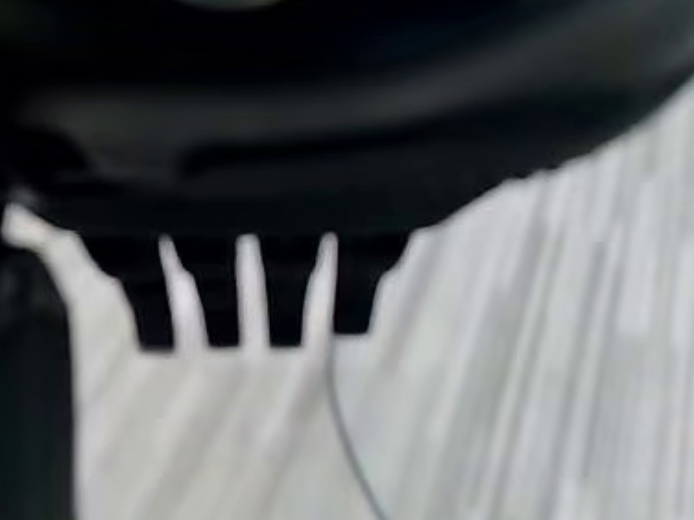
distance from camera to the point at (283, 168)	6 cm.
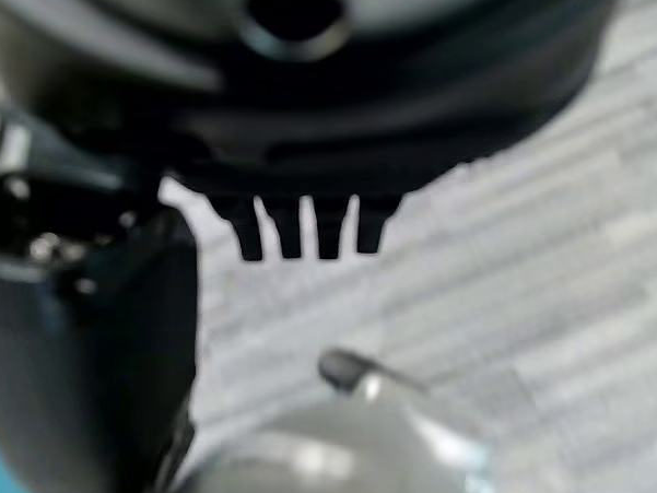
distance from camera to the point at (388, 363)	57 cm.
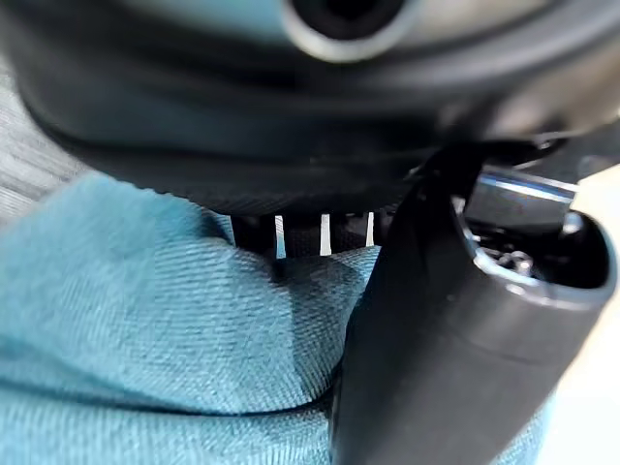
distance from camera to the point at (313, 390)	8 cm.
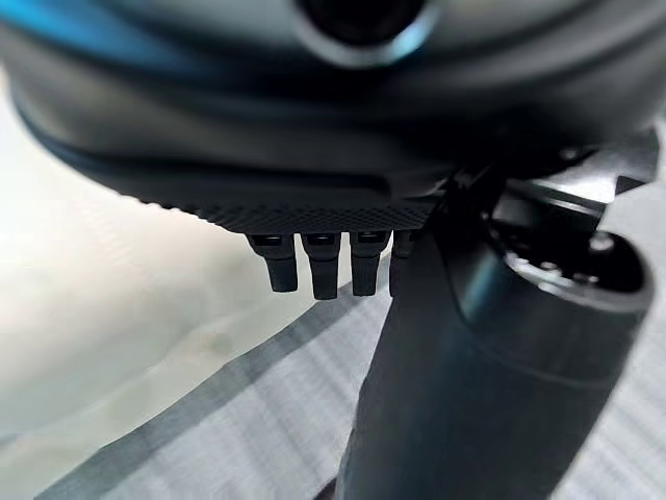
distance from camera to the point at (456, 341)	6 cm.
